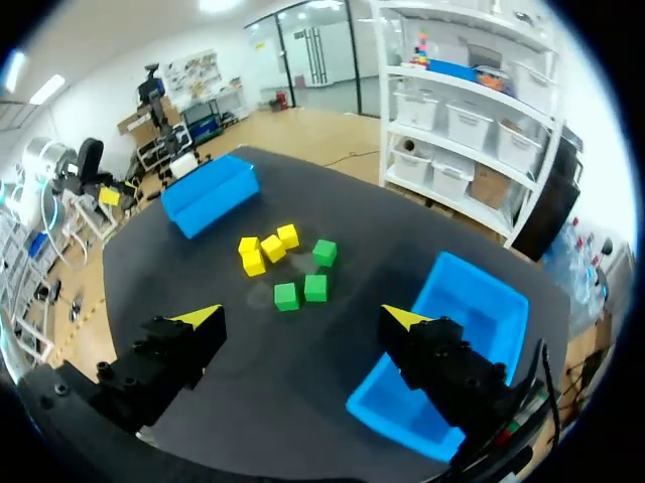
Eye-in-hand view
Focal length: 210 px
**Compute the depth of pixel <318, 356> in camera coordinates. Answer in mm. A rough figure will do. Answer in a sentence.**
The camera is separated from pixel <318, 356> by 248 millimetres.

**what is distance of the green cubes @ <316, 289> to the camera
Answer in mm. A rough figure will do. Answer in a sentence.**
The depth of the green cubes @ <316, 289> is 289 millimetres.

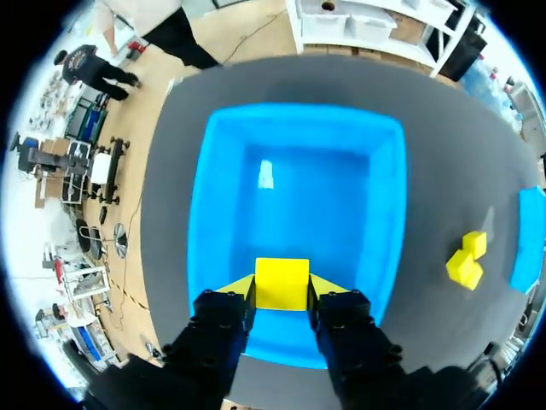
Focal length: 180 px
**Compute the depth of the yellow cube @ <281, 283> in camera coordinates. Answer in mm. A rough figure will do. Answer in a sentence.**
The camera is separated from the yellow cube @ <281, 283> by 108 millimetres.

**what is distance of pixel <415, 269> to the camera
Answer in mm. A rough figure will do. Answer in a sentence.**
The depth of pixel <415, 269> is 164 millimetres.

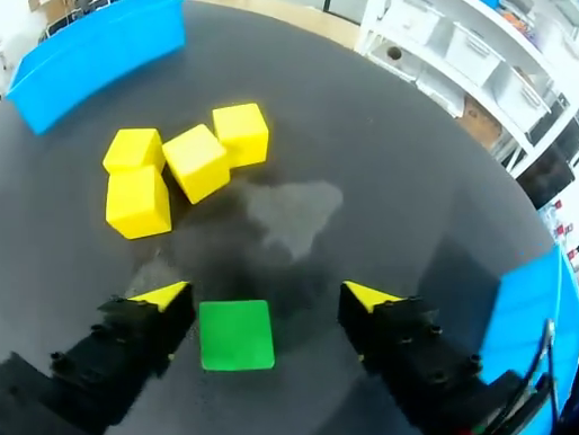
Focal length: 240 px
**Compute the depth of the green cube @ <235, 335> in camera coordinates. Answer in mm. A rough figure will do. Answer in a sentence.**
The camera is separated from the green cube @ <235, 335> by 84 millimetres.

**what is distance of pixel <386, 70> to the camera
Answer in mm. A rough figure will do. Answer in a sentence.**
The depth of pixel <386, 70> is 245 millimetres.

